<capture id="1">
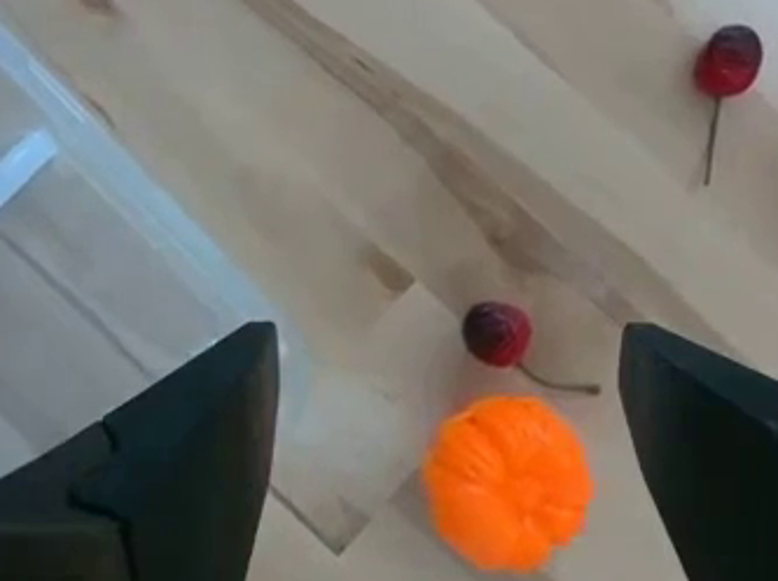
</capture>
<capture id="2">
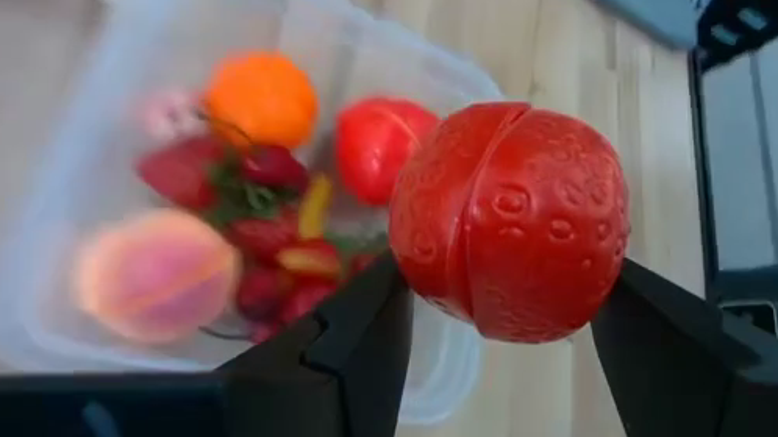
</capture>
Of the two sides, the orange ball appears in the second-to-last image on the right.
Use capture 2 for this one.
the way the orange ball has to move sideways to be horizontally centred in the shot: right.
